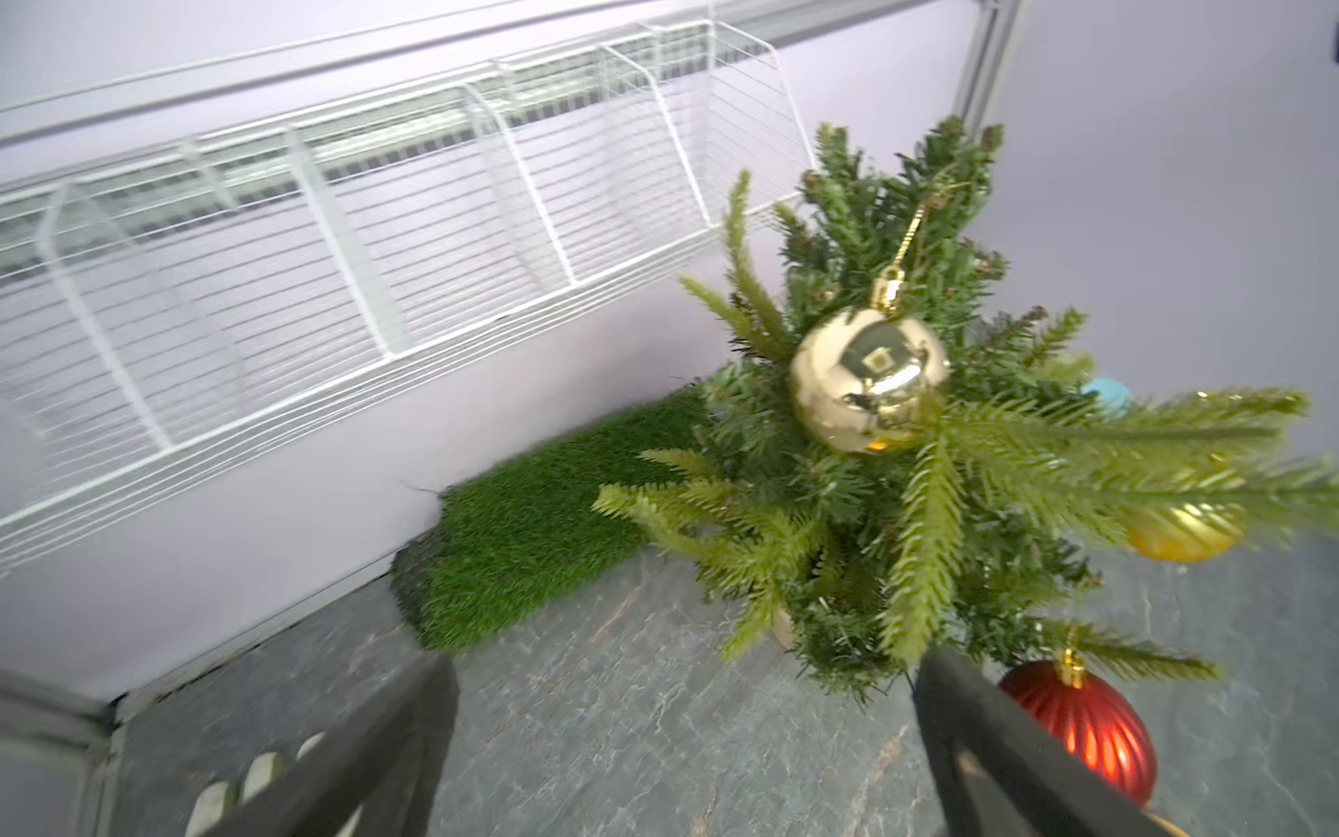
> If you had to point to where the red bauble at (1085, 713) is, would you point right or left of centre?
right
> Suppose the gold bauble at (872, 358) is pushed on its left side, camera view. Does it slide toward the red bauble at (1085, 713)?
yes
